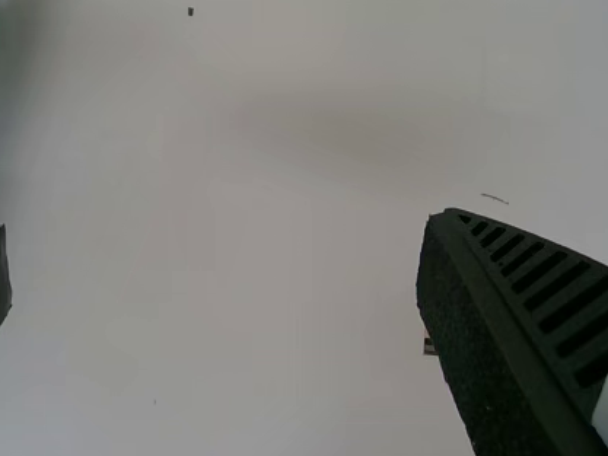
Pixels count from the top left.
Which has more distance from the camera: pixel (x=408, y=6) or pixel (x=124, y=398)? pixel (x=408, y=6)
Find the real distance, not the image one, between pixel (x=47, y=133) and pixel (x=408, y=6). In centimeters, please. 28.1
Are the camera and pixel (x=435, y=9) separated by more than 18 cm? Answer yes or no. Yes.
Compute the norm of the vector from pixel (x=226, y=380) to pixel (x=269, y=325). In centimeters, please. 4.2
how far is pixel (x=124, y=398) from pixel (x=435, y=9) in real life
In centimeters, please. 35.6
